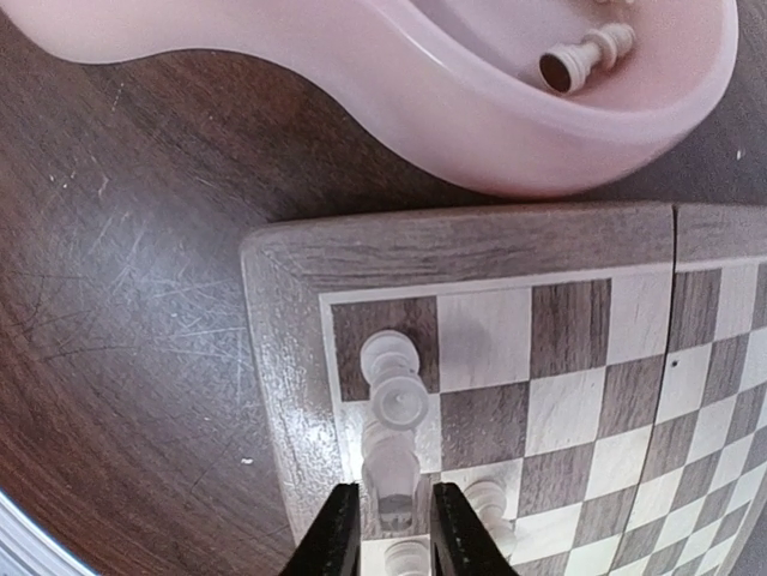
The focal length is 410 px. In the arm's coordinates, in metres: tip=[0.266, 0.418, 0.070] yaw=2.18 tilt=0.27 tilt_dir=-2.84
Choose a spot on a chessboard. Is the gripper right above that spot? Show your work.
Chessboard: at (590, 342)
Going straight down, the gripper lands at: (395, 502)
Offset right in the image ≈ 0.067 m
Offset up in the image ≈ 0.029 m
Image right, in the arm's axes = (cos(yaw), sin(yaw)) = (cos(2.18), sin(2.18)) = (-0.572, 0.820)
Image up, in the arm's axes = (-sin(yaw), cos(yaw)) = (-0.820, -0.572)
Move = offset right × image right + offset up × image up = 0.067 × (-0.572, 0.820) + 0.029 × (-0.820, -0.572) = (-0.062, 0.038) m
New position = tip + move = (0.266, 0.418) + (-0.062, 0.038) = (0.204, 0.456) m
Length of the move = √((-0.062)² + 0.038²) = 0.073 m
Lined up (within 0.02 m)? 0.073 ≥ 0.02, so no
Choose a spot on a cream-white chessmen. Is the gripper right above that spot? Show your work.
Cream-white chessmen: at (566, 65)
Going straight down, the gripper lands at: (395, 502)
Offset right in the image ≈ 0.058 m
Offset up in the image ≈ 0.118 m
Image right, in the arm's axes = (cos(yaw), sin(yaw)) = (cos(2.18), sin(2.18)) = (-0.572, 0.820)
Image up, in the arm's axes = (-sin(yaw), cos(yaw)) = (-0.820, -0.572)
Move = offset right × image right + offset up × image up = 0.058 × (-0.572, 0.820) + 0.118 × (-0.820, -0.572) = (-0.130, -0.020) m
New position = tip + move = (0.266, 0.418) + (-0.130, -0.020) = (0.136, 0.398) m
Length of the move = √((-0.130)² + (-0.020)²) = 0.132 m
Lined up (within 0.02 m)? 0.132 ≥ 0.02, so no
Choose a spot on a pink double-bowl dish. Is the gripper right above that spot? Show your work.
Pink double-bowl dish: at (435, 75)
Going straight down, the gripper lands at: (395, 502)
Offset right in the image ≈ 0.011 m
Offset up in the image ≈ 0.101 m
Image right, in the arm's axes = (cos(yaw), sin(yaw)) = (cos(2.18), sin(2.18)) = (-0.572, 0.820)
Image up, in the arm's axes = (-sin(yaw), cos(yaw)) = (-0.820, -0.572)
Move = offset right × image right + offset up × image up = 0.011 × (-0.572, 0.820) + 0.101 × (-0.820, -0.572) = (-0.089, -0.049) m
New position = tip + move = (0.266, 0.418) + (-0.089, -0.049) = (0.177, 0.369) m
Length of the move = √((-0.089)² + (-0.049)²) = 0.102 m
Lined up (within 0.02 m)? 0.102 ≥ 0.02, so no
